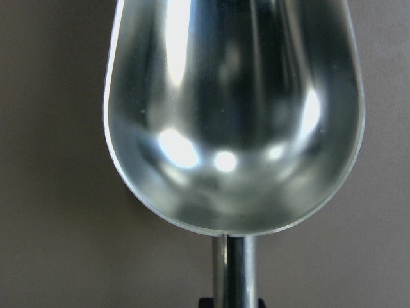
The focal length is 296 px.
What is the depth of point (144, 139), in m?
0.125
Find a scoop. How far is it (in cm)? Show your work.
Position in the image: (234, 115)
Endpoints: (110, 154), (357, 154)
Apparent size = 357 - 110 = 247 px
True size ≈ 10.7 cm
Depth = focal length * true size / apparent size = 296 * 10.7 / 247 = 12.8 cm
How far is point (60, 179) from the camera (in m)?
0.159
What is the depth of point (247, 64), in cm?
13.5
